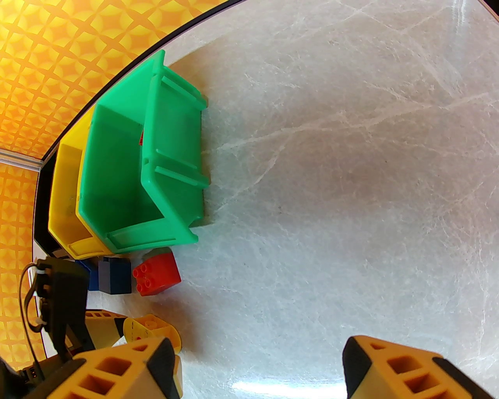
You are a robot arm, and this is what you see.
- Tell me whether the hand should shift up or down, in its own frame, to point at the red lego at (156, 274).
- Down
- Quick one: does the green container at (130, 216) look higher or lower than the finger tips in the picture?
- Higher
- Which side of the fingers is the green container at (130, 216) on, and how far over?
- Left 13.8 cm
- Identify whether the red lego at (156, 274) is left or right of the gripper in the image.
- Left
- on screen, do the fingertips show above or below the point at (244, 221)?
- Below
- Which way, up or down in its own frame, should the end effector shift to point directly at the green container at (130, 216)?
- Down
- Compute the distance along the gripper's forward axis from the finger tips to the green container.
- Around 18.5 cm
